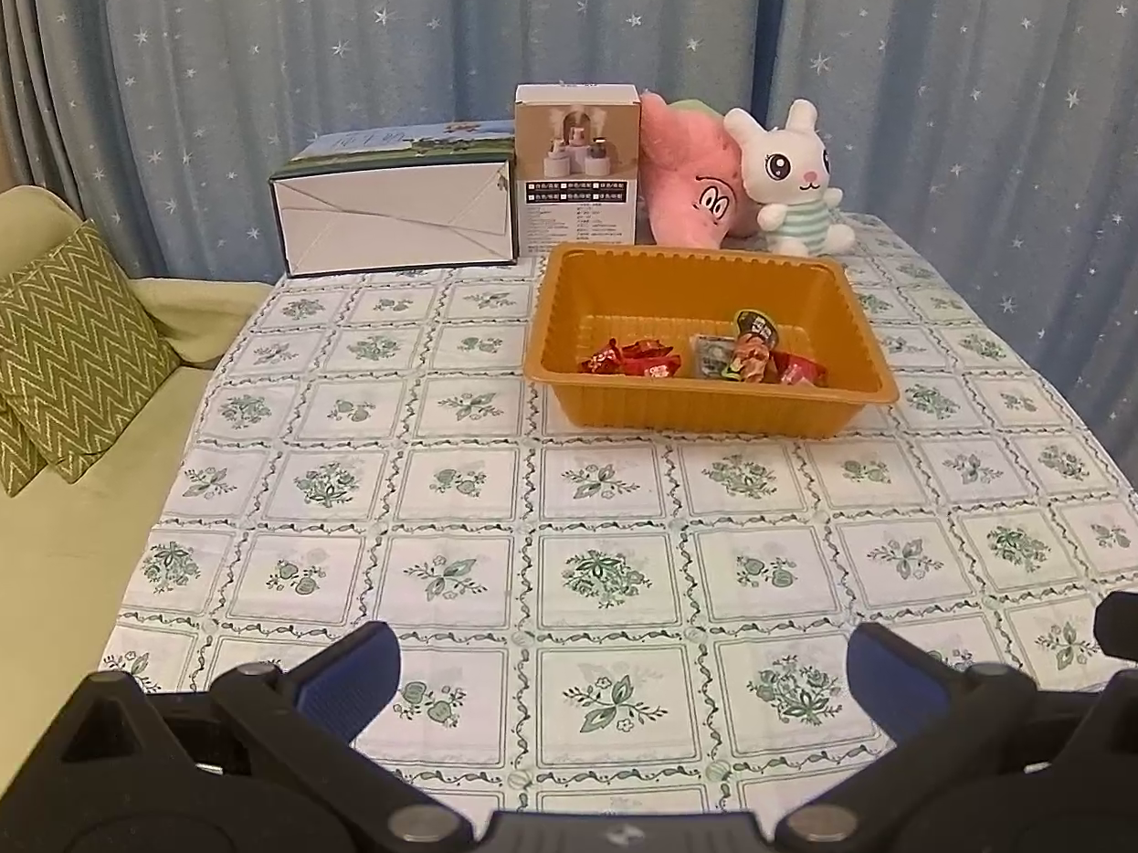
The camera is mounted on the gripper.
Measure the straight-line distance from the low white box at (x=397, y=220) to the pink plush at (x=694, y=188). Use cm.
about 32.6 cm

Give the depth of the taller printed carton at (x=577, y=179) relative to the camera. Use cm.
about 68.5 cm

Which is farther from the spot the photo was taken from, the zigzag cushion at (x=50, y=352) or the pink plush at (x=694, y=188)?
the zigzag cushion

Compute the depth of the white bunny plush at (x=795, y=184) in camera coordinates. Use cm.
about 68.0 cm

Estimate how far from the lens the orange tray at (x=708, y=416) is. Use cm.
about 49.8 cm

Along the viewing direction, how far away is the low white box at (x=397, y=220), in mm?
about 672 mm

